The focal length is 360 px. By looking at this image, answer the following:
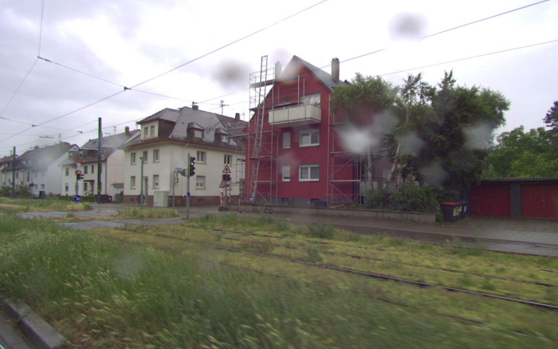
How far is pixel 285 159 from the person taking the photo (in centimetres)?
2986

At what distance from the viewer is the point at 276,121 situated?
94.3 ft

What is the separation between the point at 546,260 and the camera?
7.82m

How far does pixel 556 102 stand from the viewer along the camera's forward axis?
4774cm

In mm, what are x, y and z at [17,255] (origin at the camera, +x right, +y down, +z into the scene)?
(-4592, 1389, 6630)

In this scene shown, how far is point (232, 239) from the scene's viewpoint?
42.0 feet

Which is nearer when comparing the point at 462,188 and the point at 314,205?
the point at 462,188

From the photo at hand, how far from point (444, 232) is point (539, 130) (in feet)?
147

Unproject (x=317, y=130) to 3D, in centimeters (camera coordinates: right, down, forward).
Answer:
(301, -329, 2819)

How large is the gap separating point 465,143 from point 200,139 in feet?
95.6

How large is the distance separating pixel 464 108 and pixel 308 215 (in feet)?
38.2

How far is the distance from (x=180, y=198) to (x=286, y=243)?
2948cm

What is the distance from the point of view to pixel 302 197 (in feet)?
94.0

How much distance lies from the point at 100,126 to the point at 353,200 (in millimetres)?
39799

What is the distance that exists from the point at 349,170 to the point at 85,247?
65.2 ft

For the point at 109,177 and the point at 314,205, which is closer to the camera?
the point at 314,205

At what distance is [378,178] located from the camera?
97.5 ft

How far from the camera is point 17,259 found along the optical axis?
6616 millimetres

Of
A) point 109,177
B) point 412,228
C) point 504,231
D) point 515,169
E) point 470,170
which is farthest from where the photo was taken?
point 109,177

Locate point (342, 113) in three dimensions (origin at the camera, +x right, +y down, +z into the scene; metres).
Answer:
(4.23, -3.90, 23.76)

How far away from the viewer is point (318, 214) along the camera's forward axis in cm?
2415

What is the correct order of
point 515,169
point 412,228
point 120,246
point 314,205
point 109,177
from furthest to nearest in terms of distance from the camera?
point 109,177, point 515,169, point 314,205, point 412,228, point 120,246

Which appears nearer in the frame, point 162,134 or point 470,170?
point 470,170
